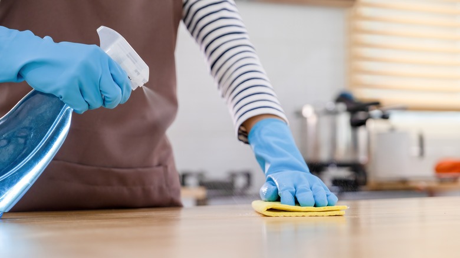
### How much jaw opening does the spray bottle nozzle require? In metres, please. No need to be exact. Format: JSON
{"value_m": 0.03}

### Which object has the greater depth, the spray bottle nozzle or the blue rubber glove at [285, 168]? Format: JSON
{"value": "blue rubber glove"}

### What's the overall length of the microfiber cloth at [295, 209]? In metres, please. No need to be exact. Format: JSON
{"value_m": 0.14}

